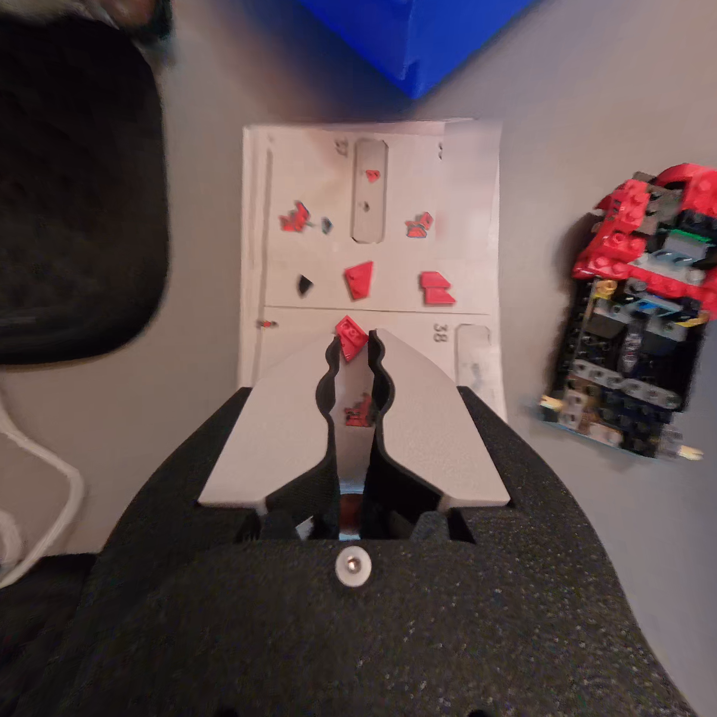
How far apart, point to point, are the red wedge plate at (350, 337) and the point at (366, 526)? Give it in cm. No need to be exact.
9cm
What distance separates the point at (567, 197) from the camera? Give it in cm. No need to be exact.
16cm
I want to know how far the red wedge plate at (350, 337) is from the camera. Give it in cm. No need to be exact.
15cm
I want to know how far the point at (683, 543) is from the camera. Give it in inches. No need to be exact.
5in
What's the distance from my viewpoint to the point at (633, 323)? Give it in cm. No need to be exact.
14cm
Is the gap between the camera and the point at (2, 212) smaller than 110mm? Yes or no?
No
